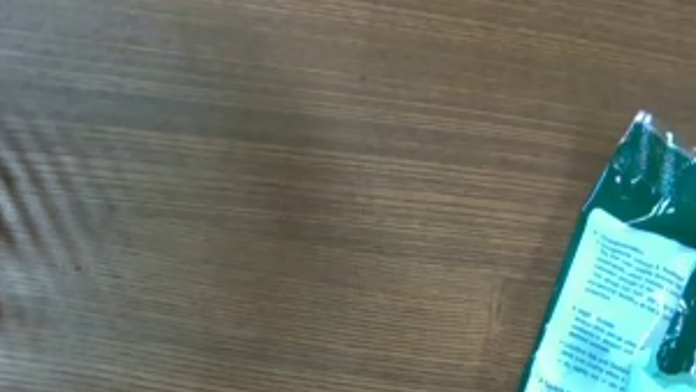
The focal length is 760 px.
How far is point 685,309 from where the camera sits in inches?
12.03

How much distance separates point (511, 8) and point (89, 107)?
187 mm

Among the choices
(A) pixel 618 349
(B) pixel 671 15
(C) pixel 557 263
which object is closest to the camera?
(A) pixel 618 349

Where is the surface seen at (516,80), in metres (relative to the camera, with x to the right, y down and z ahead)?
(0.076, -0.052, 0.337)

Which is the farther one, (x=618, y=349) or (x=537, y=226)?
(x=537, y=226)

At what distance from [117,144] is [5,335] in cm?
8.7

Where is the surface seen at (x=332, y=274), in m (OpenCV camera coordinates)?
(-0.006, 0.034, 0.318)

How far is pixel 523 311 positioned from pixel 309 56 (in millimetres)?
144

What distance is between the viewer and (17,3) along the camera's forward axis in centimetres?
33.3

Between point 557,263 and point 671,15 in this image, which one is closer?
point 557,263

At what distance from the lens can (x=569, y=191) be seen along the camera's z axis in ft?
1.080

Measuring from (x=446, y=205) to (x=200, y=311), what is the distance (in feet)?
0.368

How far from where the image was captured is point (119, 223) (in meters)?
0.318

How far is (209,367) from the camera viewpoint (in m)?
0.309

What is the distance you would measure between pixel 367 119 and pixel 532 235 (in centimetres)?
8.8

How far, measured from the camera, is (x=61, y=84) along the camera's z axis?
32.8cm

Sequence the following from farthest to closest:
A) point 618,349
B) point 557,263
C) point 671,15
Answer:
point 671,15, point 557,263, point 618,349

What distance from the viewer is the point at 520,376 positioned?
31.4 centimetres

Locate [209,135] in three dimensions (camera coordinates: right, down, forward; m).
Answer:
(-0.056, -0.024, 0.327)

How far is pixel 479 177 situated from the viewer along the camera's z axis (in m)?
0.329

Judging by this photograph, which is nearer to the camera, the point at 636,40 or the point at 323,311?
the point at 323,311

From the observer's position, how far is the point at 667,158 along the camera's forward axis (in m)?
0.320

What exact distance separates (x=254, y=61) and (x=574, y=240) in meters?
0.156
